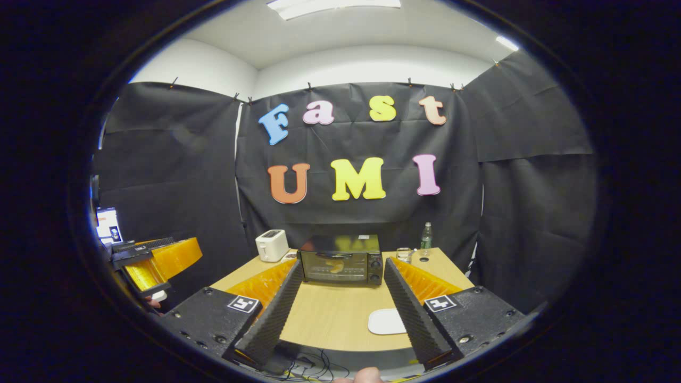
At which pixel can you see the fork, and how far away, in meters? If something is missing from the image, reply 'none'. none
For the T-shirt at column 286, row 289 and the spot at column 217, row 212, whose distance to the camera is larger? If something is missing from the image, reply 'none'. none
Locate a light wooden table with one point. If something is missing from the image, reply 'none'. column 335, row 318
